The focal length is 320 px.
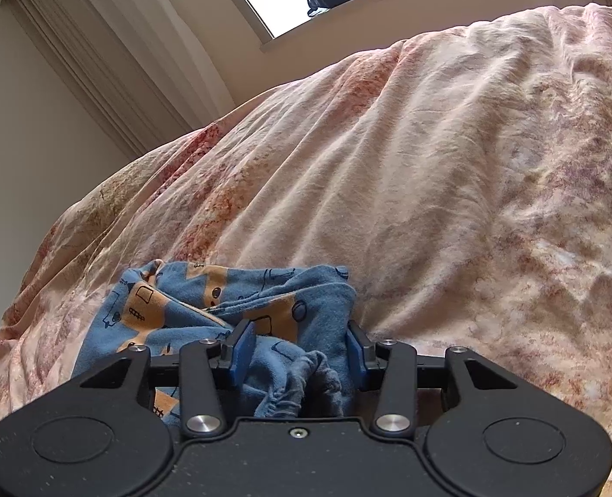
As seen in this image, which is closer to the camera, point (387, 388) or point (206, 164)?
point (387, 388)

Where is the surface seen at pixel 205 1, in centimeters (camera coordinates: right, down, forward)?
(-50.6, -127.0, 123.7)

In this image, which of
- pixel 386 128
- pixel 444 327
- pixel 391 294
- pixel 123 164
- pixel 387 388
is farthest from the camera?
pixel 123 164

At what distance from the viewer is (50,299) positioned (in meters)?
0.50

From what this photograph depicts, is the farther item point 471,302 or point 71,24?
point 71,24

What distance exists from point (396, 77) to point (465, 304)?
0.693ft

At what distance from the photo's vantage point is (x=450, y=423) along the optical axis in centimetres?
5.4

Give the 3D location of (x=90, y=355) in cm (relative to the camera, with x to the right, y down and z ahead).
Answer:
(-13.0, 6.4, 15.7)

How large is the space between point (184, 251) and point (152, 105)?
6.191 feet

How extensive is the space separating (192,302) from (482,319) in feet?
0.58

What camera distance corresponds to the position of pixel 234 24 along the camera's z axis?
133.4 cm

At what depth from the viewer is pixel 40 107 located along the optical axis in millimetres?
1482

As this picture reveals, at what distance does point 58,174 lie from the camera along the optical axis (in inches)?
63.92

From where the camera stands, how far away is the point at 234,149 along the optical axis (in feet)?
1.09

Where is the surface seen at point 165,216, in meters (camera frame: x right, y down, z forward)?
(-0.157, -0.036, 0.338)

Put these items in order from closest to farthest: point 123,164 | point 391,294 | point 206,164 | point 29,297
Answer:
1. point 391,294
2. point 206,164
3. point 29,297
4. point 123,164

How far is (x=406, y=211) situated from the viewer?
16.5 cm

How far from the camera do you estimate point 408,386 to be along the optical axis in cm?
6.9

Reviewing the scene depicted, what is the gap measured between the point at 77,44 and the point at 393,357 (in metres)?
2.38

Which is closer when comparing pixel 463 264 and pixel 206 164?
pixel 463 264

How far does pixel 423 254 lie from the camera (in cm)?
14.7

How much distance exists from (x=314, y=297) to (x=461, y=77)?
0.690 feet

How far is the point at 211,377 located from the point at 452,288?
106 millimetres
